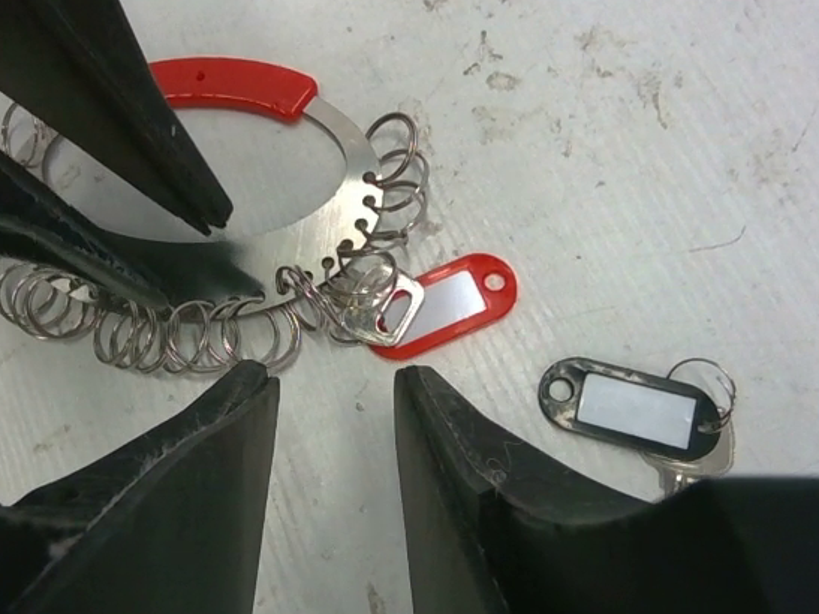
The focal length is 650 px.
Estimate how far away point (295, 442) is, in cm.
19.7
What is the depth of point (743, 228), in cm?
19.2
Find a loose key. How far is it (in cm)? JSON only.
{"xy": [690, 459], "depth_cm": 17.5}
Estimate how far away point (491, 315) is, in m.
0.196
